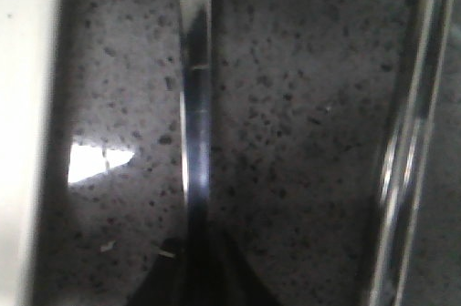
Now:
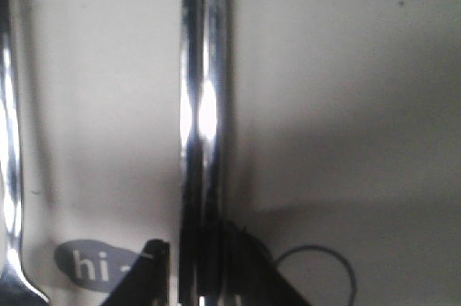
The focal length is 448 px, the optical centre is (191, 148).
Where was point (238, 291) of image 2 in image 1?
on the gripper
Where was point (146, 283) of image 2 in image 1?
on the gripper
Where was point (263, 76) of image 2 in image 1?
out of view
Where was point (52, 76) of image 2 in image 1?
out of view
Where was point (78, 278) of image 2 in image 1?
out of view
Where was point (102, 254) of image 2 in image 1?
out of view
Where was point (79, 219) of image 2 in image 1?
out of view
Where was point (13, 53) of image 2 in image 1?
out of view
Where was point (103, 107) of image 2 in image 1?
out of view
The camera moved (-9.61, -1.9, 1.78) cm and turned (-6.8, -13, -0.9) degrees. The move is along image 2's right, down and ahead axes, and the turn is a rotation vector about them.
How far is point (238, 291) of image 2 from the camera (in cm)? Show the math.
Match in image 1: it moves with the camera, so can't triangulate
Depth ≈ 10.4 cm
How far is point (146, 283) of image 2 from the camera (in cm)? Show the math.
Match in image 1: it moves with the camera, so can't triangulate
Depth ≈ 8.9 cm
